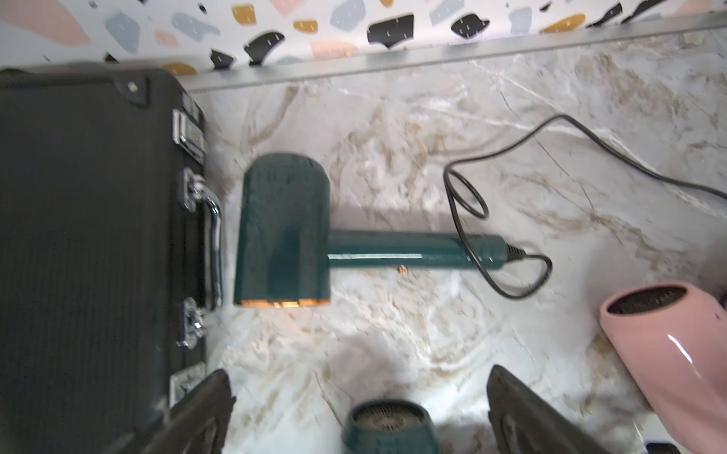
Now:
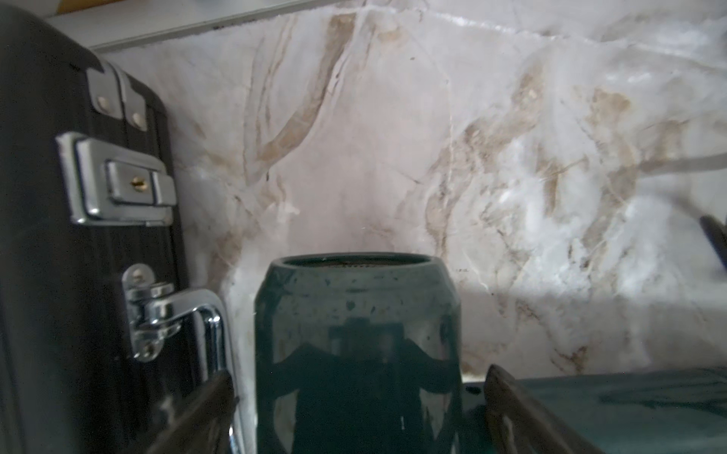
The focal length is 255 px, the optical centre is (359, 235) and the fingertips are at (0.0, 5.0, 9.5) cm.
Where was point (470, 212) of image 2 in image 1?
[351, 170]
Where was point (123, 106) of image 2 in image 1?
[191, 109]
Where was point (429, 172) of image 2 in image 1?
[331, 152]
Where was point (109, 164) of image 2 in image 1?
[188, 125]
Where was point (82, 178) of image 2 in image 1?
[180, 125]
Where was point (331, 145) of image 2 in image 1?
[284, 138]
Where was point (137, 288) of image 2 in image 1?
[189, 180]
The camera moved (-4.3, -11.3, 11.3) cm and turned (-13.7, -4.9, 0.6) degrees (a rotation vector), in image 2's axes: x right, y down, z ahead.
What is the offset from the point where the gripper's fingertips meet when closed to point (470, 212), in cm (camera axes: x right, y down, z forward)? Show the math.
In image 1: (351, 170)
Lens distortion: small
Without the rotation = (351, 170) rotated by (13.7, 4.9, -0.6) degrees = (372, 99)
Shift in y = 99 - 212 = -113 px
Pixels from centre = 99 - 235 = -136 px
Depth = (focal length * move down - pixels from centre * move ahead) / shift = (255 * (-11.3) - (-136) * 11.3) / (-113) = (-2881.5 - (-1536.8)) / (-113) = -1344.7 / (-113) = 11.9 cm
Right of the camera = (x - centre x) * depth / focal length = (470 - 359) * 11.9 / 255 = 5.2 cm
Down from the camera = (y - centre y) * depth / focal length = (212 - 235) * 11.9 / 255 = -1.1 cm
From the fingertips = (right, down, depth) - fingertips = (5.2, -1.1, 11.9) - (0.0, 5.0, 9.5) = (5.2, -6.1, 2.4) cm
Between the fingers? no
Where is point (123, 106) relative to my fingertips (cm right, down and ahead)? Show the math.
In image 1: (191, 109)
Lens distortion: small, but non-square pixels can throw off triangulation
Depth ≈ 10.8 cm
Right of the camera ≈ -10.0 cm
Down from the camera ≈ -5.2 cm
From the fingertips = (right, down, depth) - fingertips = (-10.0, -5.2, 10.8) - (0.0, 5.0, 9.5) = (-10.0, -10.2, 1.3) cm
Between the fingers? no
